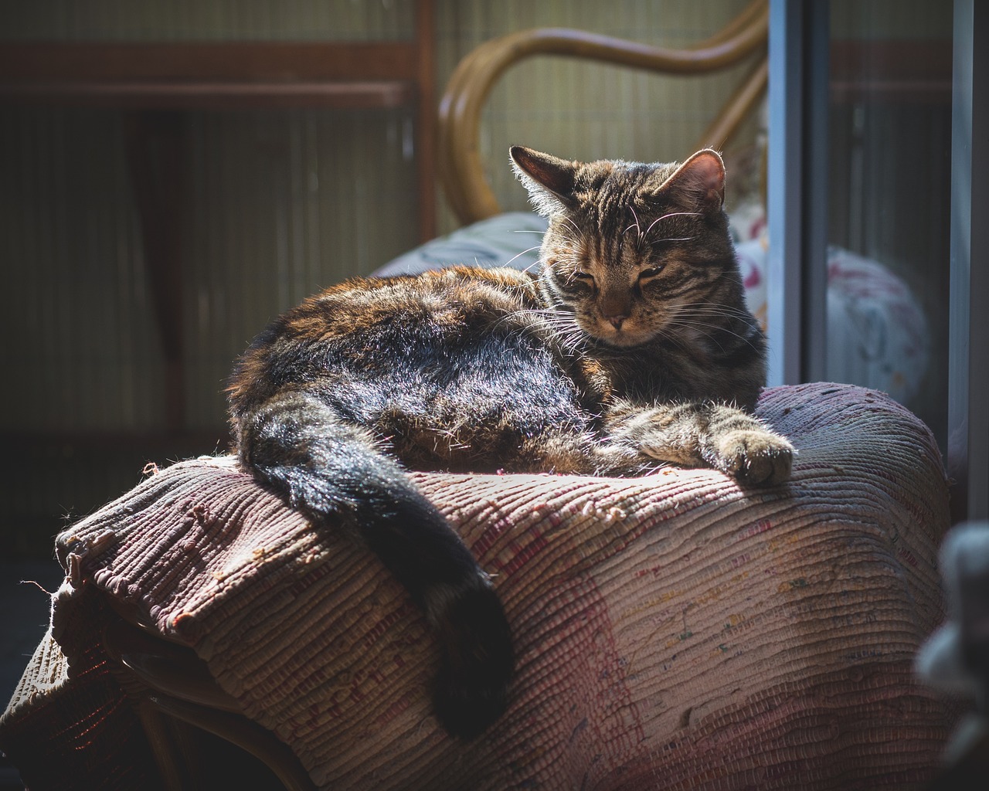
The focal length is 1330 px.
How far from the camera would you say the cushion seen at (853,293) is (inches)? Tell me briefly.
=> Relative to the camera, the cushion seen at (853,293) sits at a depth of 36.6 inches.
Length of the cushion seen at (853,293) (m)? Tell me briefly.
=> End to end, the cushion seen at (853,293) spans about 0.380 metres.
